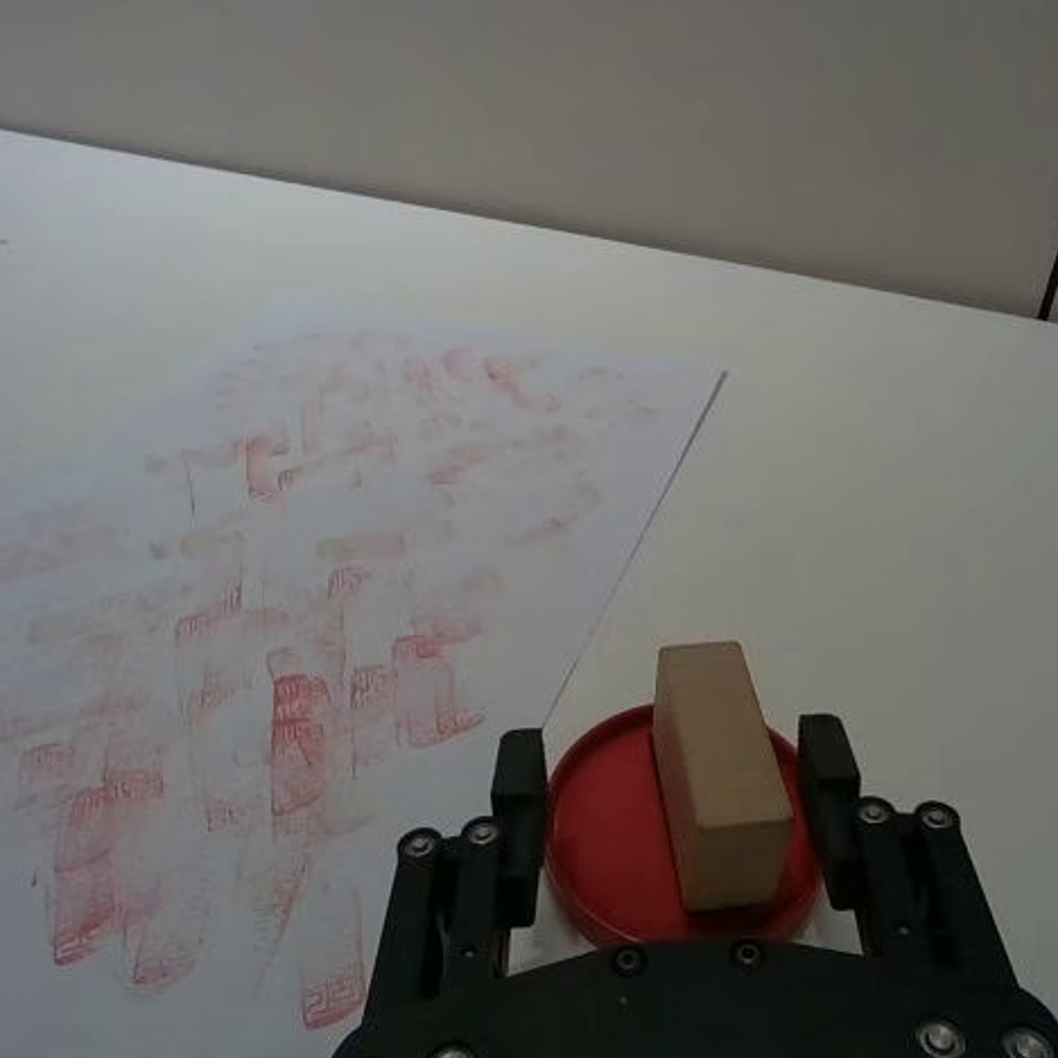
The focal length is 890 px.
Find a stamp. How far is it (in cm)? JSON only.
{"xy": [724, 772], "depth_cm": 17.0}
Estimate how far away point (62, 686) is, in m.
0.23
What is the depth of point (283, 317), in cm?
39.8
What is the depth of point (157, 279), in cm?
42.7
